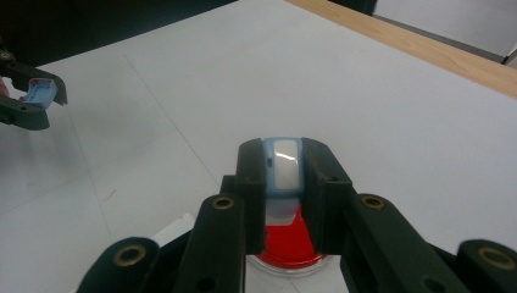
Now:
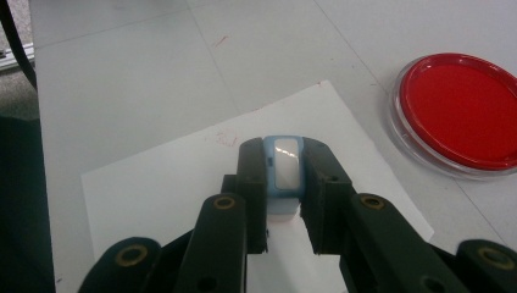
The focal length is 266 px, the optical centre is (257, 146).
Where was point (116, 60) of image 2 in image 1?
[21, 233]
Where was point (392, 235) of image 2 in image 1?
on the gripper
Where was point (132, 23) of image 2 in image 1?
[40, 196]
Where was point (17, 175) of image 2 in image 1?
out of view
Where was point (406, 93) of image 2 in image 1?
hidden
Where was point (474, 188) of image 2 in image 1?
[304, 282]
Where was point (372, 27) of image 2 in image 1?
[230, 155]
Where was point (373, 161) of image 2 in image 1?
hidden
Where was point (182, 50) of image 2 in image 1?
[78, 211]
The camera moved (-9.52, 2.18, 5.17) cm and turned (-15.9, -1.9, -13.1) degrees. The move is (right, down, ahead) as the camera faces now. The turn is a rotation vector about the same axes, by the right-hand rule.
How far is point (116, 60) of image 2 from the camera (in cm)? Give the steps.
In image 1: (21, 233)
Lens distortion: small
With the camera's turn undone = (21, 233) rotated by (15.9, 1.9, 13.1) degrees = (37, 105)
Disparity in x = 37 - 116 = -79 px
Pixels from centre = 37 - 257 = -220 px
Depth = (focal length * move right - pixels from centre * move ahead) / disparity = (266 * (-9.52) - (-220) * 5.17) / (-79) = (-2532.32 - (-1137.4)) / (-79) = -1394.92 / (-79) = 17.7 cm
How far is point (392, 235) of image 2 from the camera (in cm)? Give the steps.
In image 1: it moves with the camera, so can't triangulate
Estimated depth ~ 5.6 cm
